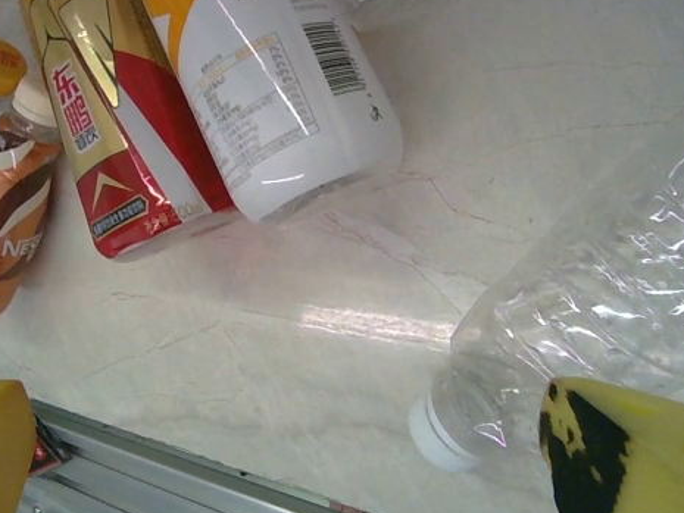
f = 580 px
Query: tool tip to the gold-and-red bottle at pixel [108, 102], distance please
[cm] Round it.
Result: roughly 17 cm
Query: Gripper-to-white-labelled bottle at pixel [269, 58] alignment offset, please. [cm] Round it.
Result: 0 cm to the left, then 3 cm up
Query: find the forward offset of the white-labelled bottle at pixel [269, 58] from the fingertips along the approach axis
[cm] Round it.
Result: roughly 12 cm
